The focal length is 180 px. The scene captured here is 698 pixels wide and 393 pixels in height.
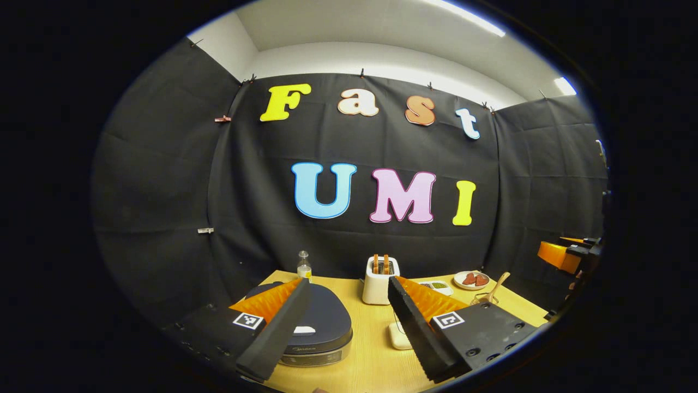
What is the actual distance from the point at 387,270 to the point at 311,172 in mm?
617

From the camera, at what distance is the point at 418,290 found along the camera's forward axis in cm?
9.9

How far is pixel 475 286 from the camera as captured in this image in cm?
51.6

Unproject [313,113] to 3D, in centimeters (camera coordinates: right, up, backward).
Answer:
(-19.8, 55.6, -85.5)

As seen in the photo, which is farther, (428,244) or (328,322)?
(428,244)

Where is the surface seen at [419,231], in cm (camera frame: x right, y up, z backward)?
(35.5, -17.2, -81.5)

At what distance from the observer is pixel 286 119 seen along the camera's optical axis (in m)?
0.85

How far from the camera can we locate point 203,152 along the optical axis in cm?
70.0

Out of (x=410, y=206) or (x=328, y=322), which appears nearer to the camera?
(x=328, y=322)

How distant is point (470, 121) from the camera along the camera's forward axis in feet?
2.46

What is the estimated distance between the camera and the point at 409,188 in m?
0.81

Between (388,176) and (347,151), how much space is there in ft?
0.82

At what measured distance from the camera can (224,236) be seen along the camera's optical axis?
0.82 m

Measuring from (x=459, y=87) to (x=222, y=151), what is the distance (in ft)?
5.53

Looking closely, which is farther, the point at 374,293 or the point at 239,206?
the point at 239,206

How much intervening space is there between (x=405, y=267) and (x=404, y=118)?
886mm

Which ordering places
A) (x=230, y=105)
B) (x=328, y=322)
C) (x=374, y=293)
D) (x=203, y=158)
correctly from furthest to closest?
(x=230, y=105) → (x=203, y=158) → (x=374, y=293) → (x=328, y=322)

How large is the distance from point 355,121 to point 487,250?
43.89 inches

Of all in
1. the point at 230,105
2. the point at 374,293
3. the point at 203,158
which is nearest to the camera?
the point at 374,293

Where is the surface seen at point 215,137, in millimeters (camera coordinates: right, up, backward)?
(-819, 446, -775)

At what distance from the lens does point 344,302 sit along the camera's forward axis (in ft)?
1.89

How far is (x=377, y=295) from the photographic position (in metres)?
0.55

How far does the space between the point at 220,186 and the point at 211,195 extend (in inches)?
3.02
